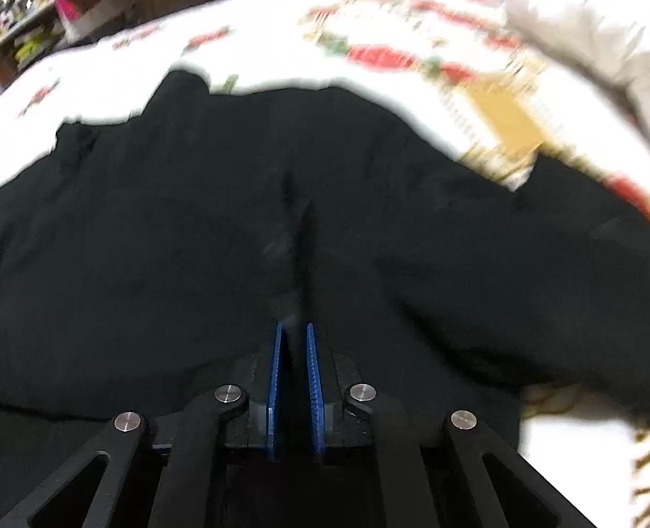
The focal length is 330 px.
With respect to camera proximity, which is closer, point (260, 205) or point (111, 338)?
point (111, 338)

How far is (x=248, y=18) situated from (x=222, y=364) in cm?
68.7

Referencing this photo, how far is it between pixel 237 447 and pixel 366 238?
4.72 inches

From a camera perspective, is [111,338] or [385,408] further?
[111,338]

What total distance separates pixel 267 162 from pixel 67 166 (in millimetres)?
209

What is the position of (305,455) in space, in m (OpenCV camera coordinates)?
(-0.006, 0.076, 0.113)

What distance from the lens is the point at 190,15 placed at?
2.078ft

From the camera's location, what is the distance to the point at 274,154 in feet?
0.679

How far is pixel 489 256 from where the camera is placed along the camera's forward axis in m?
0.125

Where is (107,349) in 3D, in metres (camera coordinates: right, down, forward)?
(-0.112, 0.047, 0.139)

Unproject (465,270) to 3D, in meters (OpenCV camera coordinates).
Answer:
(0.059, 0.003, 0.128)

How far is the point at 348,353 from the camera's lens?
13.8 cm

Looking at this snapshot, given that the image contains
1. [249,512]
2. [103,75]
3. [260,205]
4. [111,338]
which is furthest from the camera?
[103,75]

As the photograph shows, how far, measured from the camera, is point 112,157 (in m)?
0.228

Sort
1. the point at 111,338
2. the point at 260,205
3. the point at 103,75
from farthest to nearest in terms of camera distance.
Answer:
the point at 103,75 > the point at 260,205 > the point at 111,338

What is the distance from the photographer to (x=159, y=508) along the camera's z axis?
0.039 metres

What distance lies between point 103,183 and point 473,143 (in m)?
0.325

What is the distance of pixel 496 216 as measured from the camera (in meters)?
0.132

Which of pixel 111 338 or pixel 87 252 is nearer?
pixel 111 338

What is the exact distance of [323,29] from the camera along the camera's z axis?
0.432 m

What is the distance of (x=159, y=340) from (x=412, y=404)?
120mm

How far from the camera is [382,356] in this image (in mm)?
138
